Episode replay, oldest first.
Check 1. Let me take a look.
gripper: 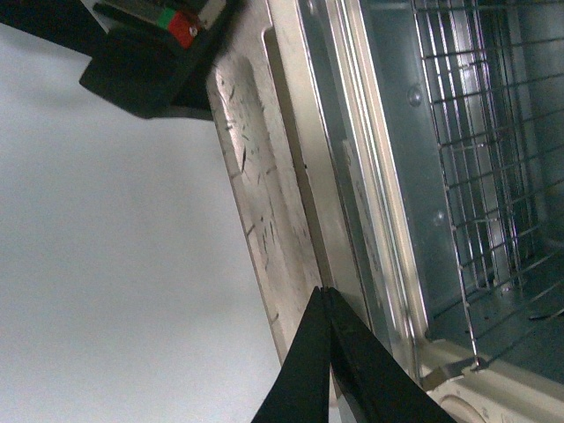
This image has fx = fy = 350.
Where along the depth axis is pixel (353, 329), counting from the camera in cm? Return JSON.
{"estimate_cm": 8}
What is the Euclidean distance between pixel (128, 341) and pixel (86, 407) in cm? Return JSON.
{"estimate_cm": 5}
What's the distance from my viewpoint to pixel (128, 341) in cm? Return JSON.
{"estimate_cm": 23}
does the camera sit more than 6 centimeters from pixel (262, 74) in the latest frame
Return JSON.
{"estimate": true}
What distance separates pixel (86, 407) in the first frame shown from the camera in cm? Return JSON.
{"estimate_cm": 22}
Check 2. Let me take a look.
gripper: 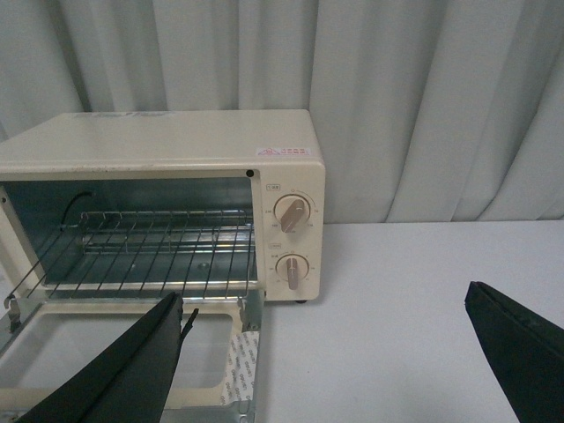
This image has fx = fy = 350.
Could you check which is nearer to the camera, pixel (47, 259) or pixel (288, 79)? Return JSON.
{"estimate": "pixel (47, 259)"}
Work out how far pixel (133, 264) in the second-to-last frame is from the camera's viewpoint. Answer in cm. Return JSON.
{"estimate_cm": 23}
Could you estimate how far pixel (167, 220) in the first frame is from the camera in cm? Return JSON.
{"estimate_cm": 24}
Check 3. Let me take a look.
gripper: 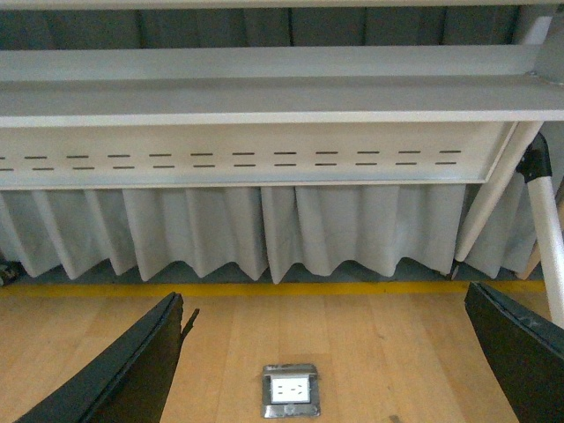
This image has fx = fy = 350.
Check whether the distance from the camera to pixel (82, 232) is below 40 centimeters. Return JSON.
{"estimate": false}
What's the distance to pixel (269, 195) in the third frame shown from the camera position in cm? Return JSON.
{"estimate_cm": 82}
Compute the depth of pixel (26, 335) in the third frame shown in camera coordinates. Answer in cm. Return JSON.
{"estimate_cm": 88}
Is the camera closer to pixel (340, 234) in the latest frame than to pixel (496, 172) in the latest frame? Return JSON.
{"estimate": false}
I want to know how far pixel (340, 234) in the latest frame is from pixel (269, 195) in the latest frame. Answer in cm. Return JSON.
{"estimate_cm": 26}
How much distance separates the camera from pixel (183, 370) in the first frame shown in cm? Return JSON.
{"estimate_cm": 24}
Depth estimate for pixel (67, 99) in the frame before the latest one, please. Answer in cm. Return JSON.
{"estimate_cm": 49}
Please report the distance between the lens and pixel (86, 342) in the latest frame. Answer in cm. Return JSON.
{"estimate_cm": 85}
